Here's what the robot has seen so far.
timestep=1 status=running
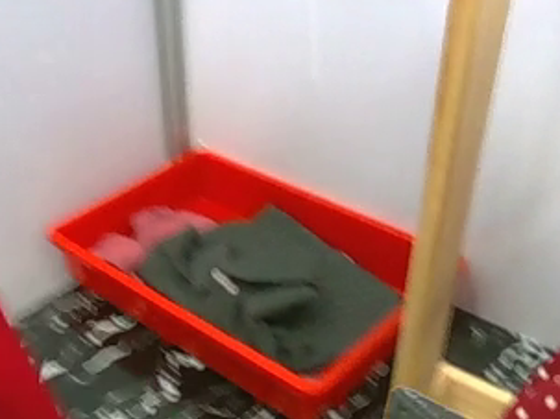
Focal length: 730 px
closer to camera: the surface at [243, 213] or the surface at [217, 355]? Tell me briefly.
I'd say the surface at [217, 355].
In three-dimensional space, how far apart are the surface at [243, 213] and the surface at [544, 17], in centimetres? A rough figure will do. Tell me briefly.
Just about 48 centimeters.
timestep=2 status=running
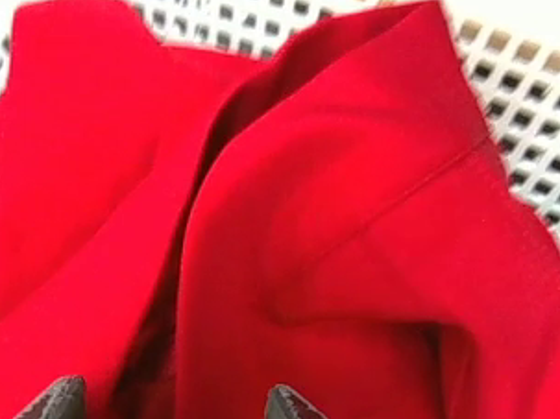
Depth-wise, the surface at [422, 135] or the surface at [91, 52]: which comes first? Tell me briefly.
The surface at [422, 135].
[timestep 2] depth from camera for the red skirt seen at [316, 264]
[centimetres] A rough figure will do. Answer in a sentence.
The camera is 19 centimeters from the red skirt seen at [316, 264].
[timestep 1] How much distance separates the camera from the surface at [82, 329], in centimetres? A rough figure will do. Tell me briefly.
Around 86 centimeters.
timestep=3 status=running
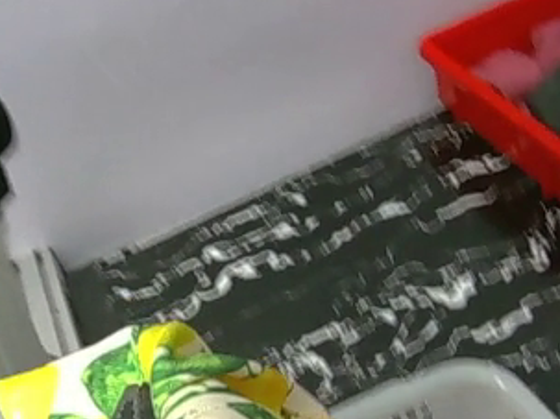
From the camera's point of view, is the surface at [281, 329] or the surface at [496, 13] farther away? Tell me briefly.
That's the surface at [496, 13].
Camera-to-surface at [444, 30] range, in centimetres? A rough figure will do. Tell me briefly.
Looks like 83 centimeters.
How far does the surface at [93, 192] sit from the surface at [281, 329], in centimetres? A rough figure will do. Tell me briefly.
Somewhere around 28 centimeters.
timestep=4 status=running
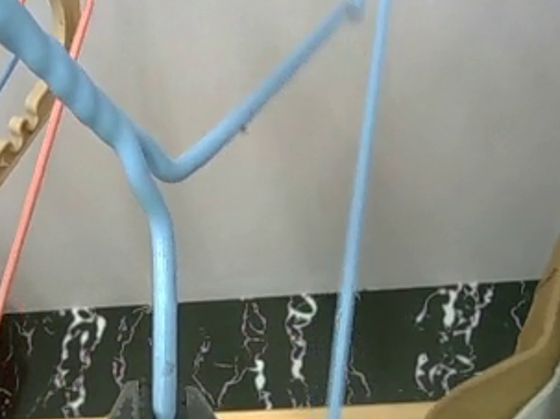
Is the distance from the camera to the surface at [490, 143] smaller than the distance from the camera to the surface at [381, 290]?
yes
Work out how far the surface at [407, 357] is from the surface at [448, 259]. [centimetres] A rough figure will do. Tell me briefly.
Estimated: 9 centimeters.
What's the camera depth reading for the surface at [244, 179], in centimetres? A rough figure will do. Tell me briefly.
Somewhere near 58 centimeters.
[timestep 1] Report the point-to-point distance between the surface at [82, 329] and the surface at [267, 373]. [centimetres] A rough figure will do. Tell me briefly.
My estimate is 28 centimeters.
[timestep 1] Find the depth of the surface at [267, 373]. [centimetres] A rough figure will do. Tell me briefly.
Estimated at 71 centimeters.
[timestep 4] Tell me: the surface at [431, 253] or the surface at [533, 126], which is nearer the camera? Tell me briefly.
The surface at [533, 126] is in front.
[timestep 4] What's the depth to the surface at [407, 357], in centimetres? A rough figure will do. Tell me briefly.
It's about 63 centimeters away.
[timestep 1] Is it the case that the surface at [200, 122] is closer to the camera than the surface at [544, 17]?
no
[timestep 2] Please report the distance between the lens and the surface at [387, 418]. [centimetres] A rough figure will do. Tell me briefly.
The surface at [387, 418] sits about 19 centimeters away.
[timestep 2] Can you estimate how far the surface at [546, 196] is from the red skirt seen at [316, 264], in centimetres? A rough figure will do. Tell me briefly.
They're about 17 centimeters apart.
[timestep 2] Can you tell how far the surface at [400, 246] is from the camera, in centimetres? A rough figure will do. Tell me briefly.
Its depth is about 19 centimeters.
